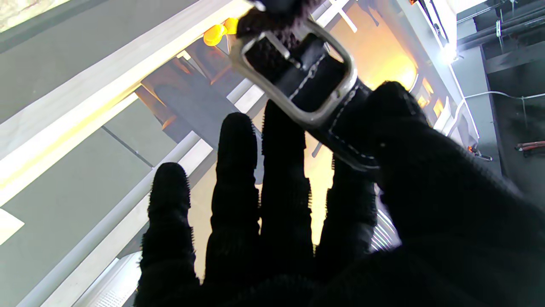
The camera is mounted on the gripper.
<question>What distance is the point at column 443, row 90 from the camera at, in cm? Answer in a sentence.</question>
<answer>It's roughly 95.1 centimetres from the lens.</answer>
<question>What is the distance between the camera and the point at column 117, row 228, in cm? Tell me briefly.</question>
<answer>Roughly 30.8 centimetres from the viewpoint.</answer>
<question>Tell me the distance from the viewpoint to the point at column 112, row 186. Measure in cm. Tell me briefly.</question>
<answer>Looks like 31.3 centimetres.</answer>
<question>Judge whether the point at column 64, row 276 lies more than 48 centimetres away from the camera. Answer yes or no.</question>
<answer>no</answer>
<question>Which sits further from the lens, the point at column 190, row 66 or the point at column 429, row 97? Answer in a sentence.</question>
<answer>The point at column 429, row 97 lies farther out.</answer>
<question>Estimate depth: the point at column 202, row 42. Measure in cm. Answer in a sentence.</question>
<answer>I'd estimate 41.4 centimetres.</answer>
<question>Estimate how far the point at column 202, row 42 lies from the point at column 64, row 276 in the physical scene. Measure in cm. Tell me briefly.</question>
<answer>Around 39.3 centimetres.</answer>
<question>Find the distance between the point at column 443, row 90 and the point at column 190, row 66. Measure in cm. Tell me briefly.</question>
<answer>Close to 101.7 centimetres.</answer>
